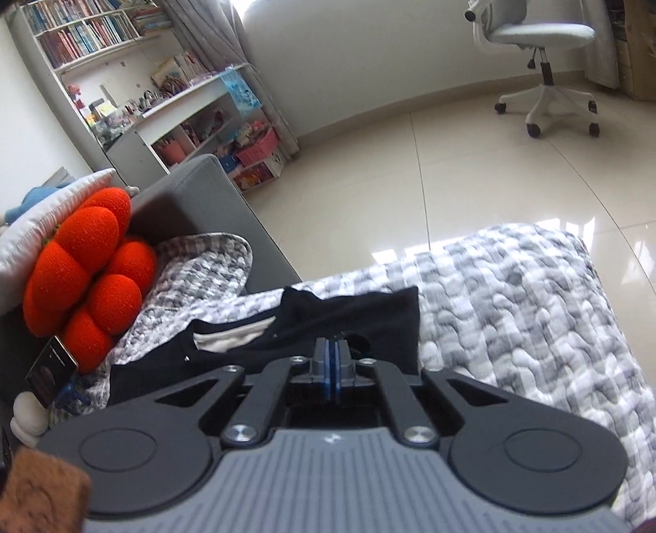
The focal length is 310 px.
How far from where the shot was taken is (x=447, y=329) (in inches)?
8.56

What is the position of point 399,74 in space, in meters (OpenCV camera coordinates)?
(0.422, -1.185, 1.517)

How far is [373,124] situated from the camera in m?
1.77

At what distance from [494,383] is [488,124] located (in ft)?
4.83

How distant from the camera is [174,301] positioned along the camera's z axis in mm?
496

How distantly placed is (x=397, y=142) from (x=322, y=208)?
57.4 centimetres

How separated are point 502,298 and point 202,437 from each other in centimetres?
22.8

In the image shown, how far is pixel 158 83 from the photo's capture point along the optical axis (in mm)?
1378

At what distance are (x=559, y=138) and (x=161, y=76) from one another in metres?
2.13

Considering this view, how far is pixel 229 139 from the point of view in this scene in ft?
5.59

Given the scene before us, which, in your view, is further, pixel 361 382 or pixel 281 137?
pixel 281 137

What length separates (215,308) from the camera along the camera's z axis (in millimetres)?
413

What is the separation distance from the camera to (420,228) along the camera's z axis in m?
0.94

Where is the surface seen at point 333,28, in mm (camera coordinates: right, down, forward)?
(21, -1423, 1359)

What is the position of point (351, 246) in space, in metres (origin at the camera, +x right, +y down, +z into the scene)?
(0.075, -0.088, 1.041)

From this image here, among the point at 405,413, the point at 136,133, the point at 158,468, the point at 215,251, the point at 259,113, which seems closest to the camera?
the point at 158,468

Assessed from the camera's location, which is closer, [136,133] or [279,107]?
[136,133]

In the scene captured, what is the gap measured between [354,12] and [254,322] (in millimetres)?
1823

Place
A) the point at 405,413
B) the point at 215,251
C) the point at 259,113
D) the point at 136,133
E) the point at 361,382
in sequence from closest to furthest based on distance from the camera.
the point at 405,413, the point at 361,382, the point at 215,251, the point at 136,133, the point at 259,113

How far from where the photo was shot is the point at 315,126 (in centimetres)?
185.7

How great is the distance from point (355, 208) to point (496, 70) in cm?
133.1

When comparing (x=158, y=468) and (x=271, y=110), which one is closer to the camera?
(x=158, y=468)

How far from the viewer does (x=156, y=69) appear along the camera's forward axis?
1337mm
